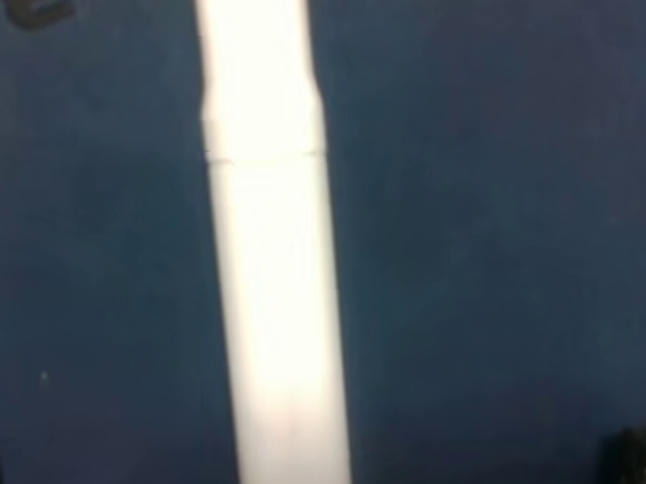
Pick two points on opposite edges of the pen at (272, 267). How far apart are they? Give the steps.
Real size ≈ 1.7 cm
Endpoints: (219, 272), (334, 263)
Size in pixels = √((334 - 219)² + (272 - 263)²) = 115 px
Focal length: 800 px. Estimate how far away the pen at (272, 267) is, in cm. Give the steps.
Distance from the camera = focal length × real size / size in pixels = 800 × 1.7 / 115 = 11.8 cm
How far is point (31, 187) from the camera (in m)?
0.117
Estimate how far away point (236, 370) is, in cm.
11.8
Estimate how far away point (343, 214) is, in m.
0.121
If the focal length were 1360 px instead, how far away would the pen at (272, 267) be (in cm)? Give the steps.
Distance from the camera = focal length × real size / size in pixels = 1360 × 1.7 / 115 = 20.1 cm
